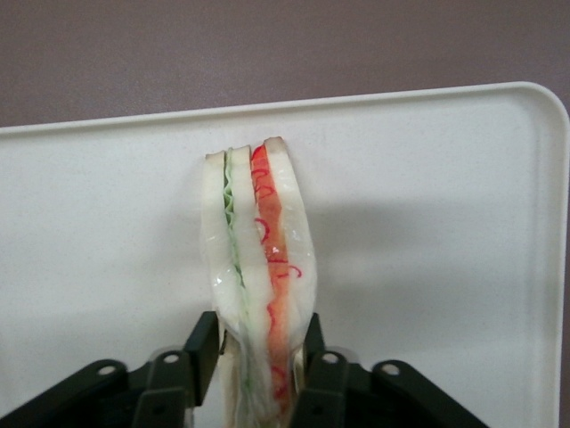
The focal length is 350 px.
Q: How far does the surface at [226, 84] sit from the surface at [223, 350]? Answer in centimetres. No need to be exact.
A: 14cm
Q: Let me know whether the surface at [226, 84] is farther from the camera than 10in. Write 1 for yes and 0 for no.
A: 0
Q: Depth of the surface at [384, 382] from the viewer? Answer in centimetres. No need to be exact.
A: 10cm
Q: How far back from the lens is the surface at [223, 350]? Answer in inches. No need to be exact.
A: 6in
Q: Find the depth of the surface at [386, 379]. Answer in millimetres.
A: 103mm
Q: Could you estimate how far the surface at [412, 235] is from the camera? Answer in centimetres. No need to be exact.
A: 22cm
